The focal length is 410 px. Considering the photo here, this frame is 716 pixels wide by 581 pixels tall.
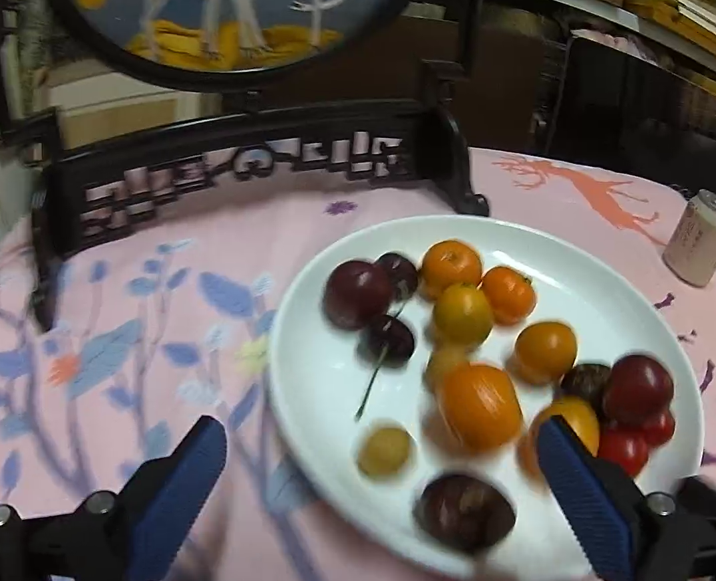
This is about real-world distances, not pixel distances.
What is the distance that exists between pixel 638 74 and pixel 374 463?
1132 mm

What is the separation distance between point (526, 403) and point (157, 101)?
1.087 meters

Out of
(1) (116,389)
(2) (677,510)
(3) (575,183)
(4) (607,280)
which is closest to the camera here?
(2) (677,510)

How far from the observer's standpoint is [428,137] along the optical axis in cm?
36.8

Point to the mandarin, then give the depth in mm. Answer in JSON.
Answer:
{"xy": [478, 407], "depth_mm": 162}

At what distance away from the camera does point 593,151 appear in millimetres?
935

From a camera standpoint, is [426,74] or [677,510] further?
[426,74]

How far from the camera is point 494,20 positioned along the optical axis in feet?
2.899

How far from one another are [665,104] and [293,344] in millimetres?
1182

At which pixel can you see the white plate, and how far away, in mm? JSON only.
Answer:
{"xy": [633, 309], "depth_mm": 245}

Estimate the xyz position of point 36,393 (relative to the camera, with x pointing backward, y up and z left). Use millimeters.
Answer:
(-194, -62, 205)

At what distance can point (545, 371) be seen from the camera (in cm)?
20.4

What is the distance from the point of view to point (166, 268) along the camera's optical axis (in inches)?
10.87

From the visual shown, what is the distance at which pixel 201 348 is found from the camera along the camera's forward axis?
0.751 ft

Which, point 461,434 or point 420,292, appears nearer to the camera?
point 461,434

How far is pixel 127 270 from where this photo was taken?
0.276 m

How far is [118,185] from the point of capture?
0.920ft

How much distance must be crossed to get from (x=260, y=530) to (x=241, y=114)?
0.918 feet

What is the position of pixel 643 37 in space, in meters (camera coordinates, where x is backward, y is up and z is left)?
(-0.834, 0.786, -0.849)
